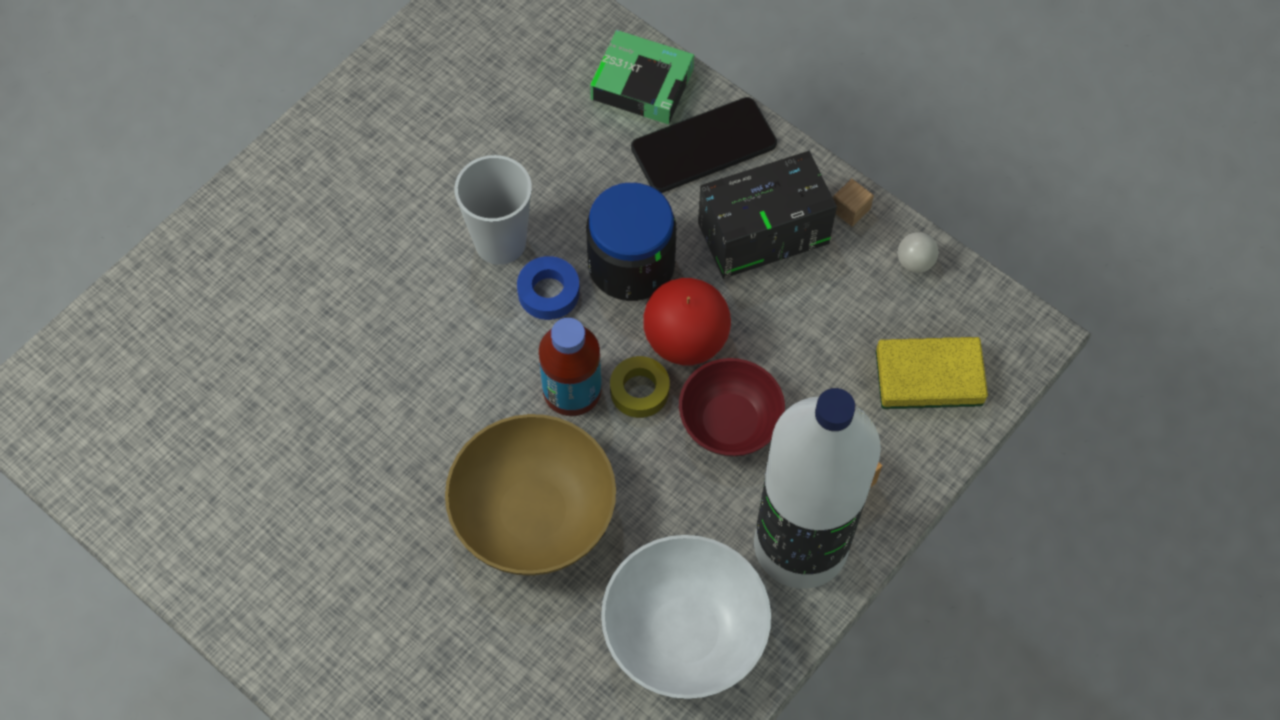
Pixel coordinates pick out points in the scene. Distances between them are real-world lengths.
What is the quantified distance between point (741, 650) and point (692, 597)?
0.070 m

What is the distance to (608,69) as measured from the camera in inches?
71.95

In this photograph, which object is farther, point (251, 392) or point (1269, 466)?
point (1269, 466)

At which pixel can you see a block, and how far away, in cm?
(852, 202), 175.8 cm

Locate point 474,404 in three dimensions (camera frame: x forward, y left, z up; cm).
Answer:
(169.2, 15.9, -4.3)

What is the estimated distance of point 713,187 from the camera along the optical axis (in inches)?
67.38

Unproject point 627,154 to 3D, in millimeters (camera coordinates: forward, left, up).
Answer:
(1816, 13, 212)

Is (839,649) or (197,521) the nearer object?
(197,521)

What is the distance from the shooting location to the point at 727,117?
182.6 centimetres

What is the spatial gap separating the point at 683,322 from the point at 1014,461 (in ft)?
2.774

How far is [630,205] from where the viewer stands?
1680mm

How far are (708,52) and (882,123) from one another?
11.08 inches

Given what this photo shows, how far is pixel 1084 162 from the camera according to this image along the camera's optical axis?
254.2cm

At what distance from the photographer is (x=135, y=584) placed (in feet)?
5.290

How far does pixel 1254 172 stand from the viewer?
8.319 ft

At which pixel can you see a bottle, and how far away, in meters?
(570, 368), 1.605 meters

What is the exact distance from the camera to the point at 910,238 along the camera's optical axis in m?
1.732

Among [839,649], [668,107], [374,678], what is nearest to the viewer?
[374,678]

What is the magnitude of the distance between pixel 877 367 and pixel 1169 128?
107.4cm
